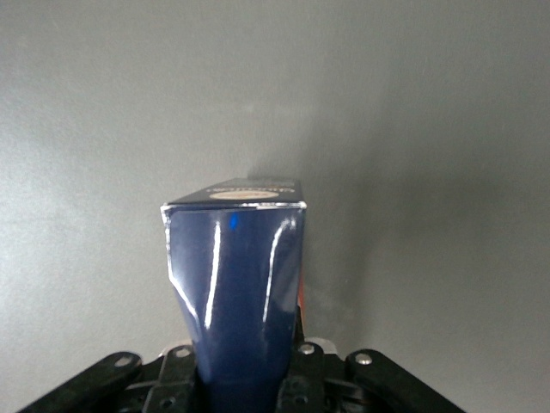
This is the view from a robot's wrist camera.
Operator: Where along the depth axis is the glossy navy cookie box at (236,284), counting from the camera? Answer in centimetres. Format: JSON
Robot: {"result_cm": 9.1}
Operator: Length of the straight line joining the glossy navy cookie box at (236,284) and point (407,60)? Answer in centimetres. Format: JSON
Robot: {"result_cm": 19.2}
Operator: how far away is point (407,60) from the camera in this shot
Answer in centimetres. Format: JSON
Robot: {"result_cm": 21.1}
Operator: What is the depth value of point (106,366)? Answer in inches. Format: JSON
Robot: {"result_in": 4.2}
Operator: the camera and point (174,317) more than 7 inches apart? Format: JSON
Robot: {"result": true}
